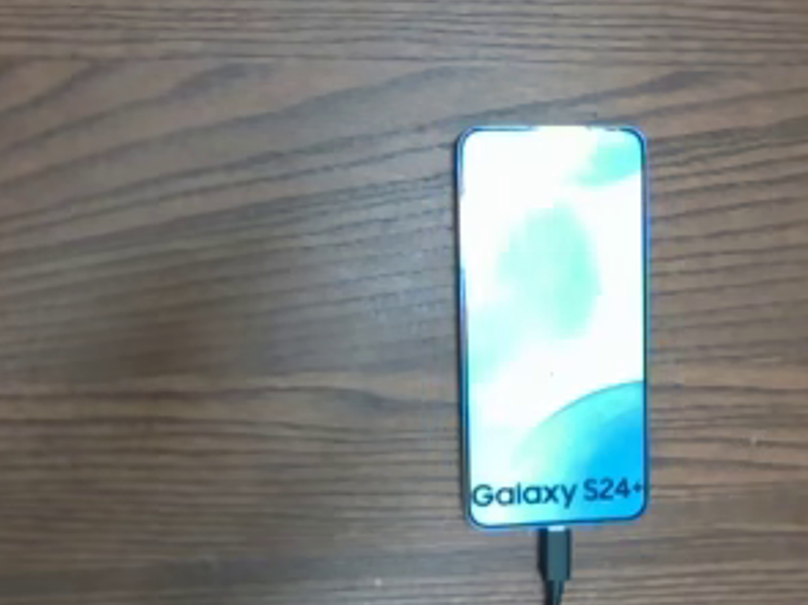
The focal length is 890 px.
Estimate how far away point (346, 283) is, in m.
0.349
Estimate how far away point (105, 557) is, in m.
0.343
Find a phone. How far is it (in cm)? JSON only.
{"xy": [551, 182], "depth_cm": 34.6}
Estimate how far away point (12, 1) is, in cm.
32.6
